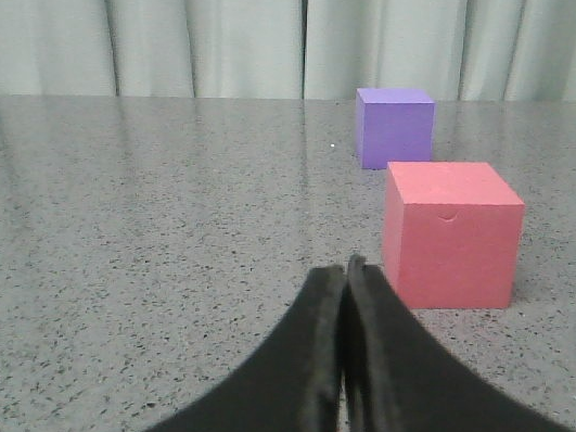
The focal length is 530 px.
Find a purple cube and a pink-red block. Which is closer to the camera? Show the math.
Purple cube: pixel (394, 115), depth ≈ 45.4 cm
Pink-red block: pixel (452, 223), depth ≈ 25.9 cm
Depths: 25.9 < 45.4
Closer to the camera: pink-red block
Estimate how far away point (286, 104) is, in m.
0.69
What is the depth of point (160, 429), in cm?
6.3
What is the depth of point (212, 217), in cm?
37.2
